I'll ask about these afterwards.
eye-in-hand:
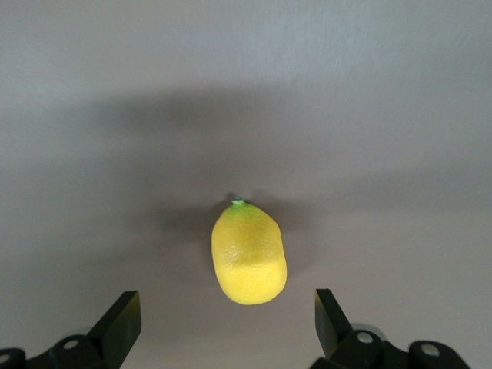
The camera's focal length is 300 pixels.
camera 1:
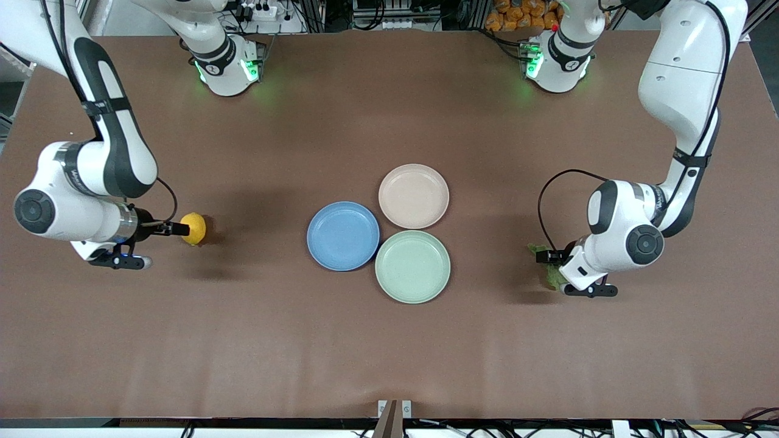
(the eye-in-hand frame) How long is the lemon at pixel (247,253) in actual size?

approx. 83 mm

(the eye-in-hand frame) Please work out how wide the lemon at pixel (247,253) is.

approx. 54 mm

